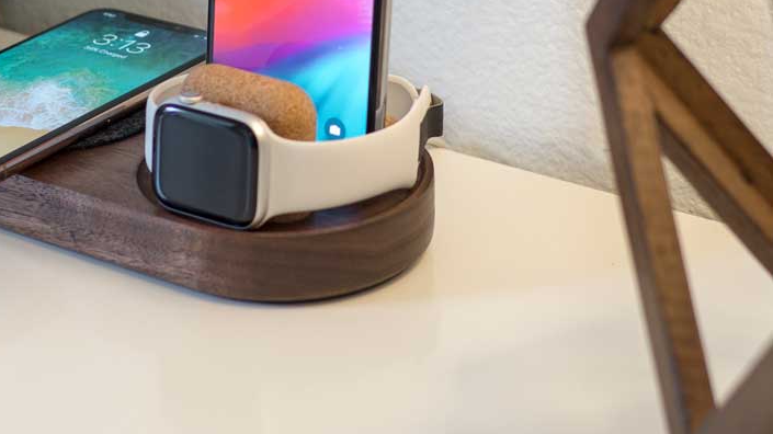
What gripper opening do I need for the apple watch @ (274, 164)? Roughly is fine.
0.03 m
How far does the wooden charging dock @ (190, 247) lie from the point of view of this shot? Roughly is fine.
0.69 m
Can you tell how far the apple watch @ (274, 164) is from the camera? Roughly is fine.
0.68 m
